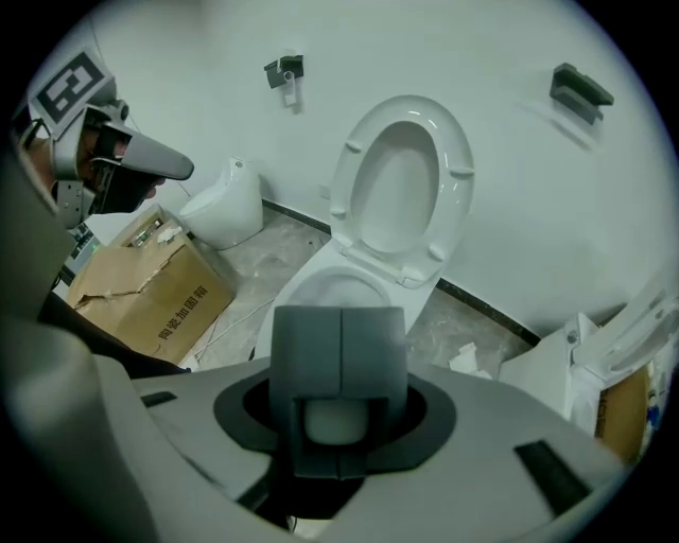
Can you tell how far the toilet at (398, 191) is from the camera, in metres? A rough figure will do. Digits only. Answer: 0.37
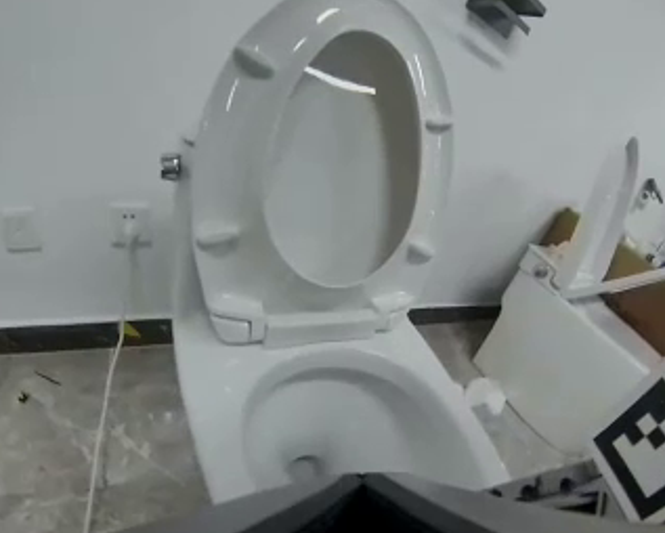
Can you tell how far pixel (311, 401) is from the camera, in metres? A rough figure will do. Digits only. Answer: 0.49
